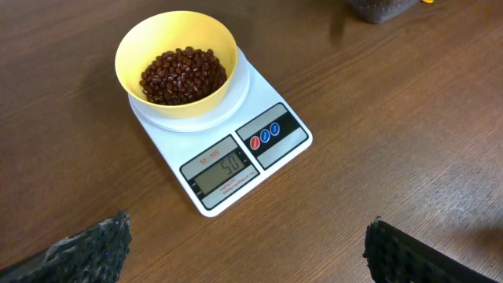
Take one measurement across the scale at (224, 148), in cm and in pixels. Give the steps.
Real size ≈ 15.0 cm
Edges: (165, 160), (270, 86)
Apparent size = √((270 - 165)² + (160 - 86)²) = 128 px
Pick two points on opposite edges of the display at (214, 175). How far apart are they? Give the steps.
Real size ≈ 5.2 cm
Edges: (199, 186), (239, 158)
Apparent size = √((239 - 199)² + (186 - 158)²) = 49 px
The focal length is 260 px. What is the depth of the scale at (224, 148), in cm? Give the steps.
Distance = focal length × real size / apparent size = 260 × 15.0 / 128 = 30.5 cm
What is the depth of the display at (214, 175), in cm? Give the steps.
Distance = focal length × real size / apparent size = 260 × 5.2 / 49 = 27.6 cm
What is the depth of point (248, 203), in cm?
28.0
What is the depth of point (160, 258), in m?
0.254
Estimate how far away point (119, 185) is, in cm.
28.2
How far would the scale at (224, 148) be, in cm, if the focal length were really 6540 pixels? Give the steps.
Distance = focal length × real size / apparent size = 6540 × 15.0 / 128 = 766.4 cm
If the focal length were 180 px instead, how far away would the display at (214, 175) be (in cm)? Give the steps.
Distance = focal length × real size / apparent size = 180 × 5.2 / 49 = 19.1 cm
